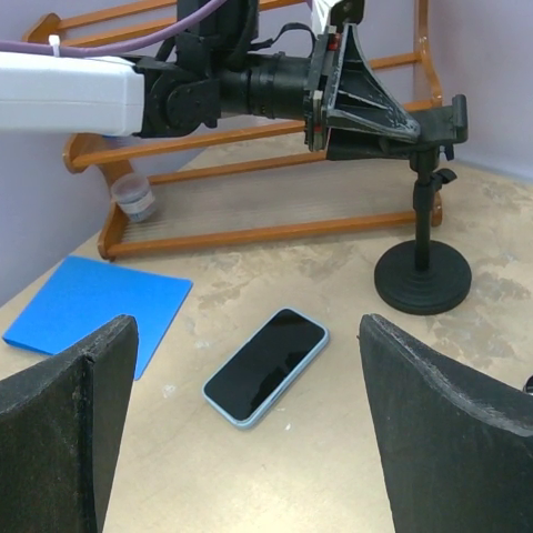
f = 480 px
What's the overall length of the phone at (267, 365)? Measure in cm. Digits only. 15.3
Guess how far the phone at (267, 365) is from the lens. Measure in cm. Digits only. 54.5
